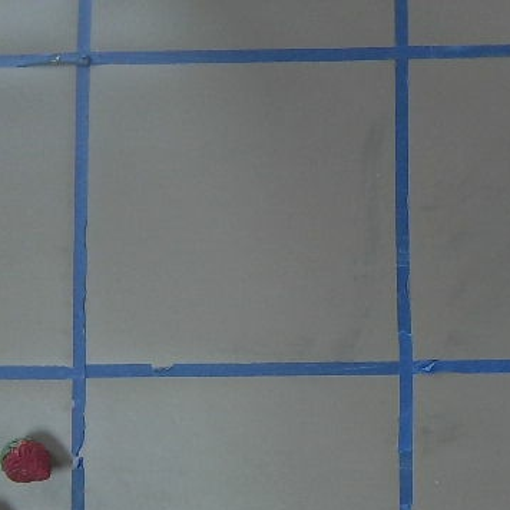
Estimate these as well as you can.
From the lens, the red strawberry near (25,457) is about 18 inches away.
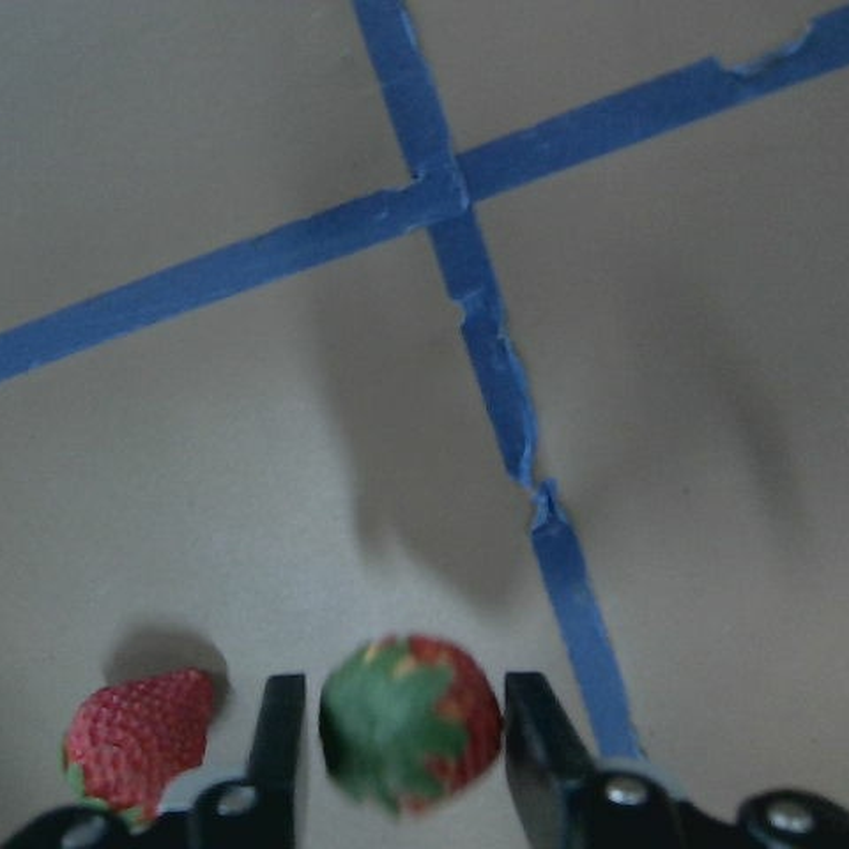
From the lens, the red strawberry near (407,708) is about 6 inches away.
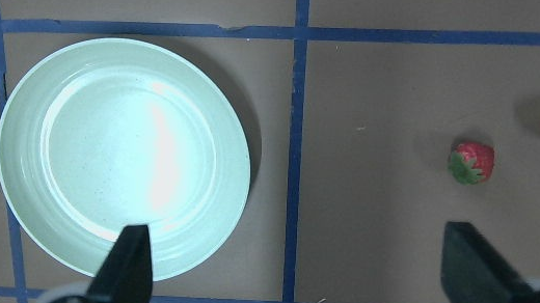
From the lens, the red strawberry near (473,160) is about 14 inches away.
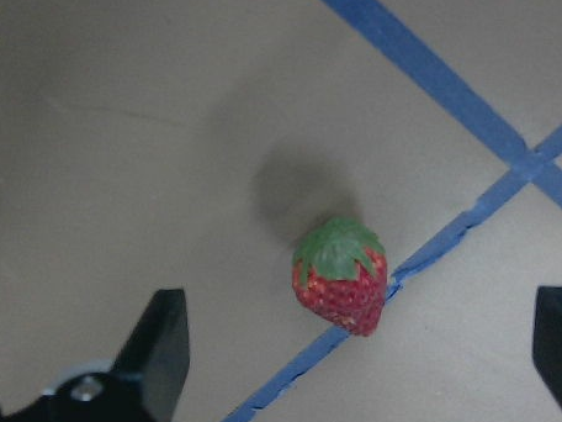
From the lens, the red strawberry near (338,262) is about 7 inches away.
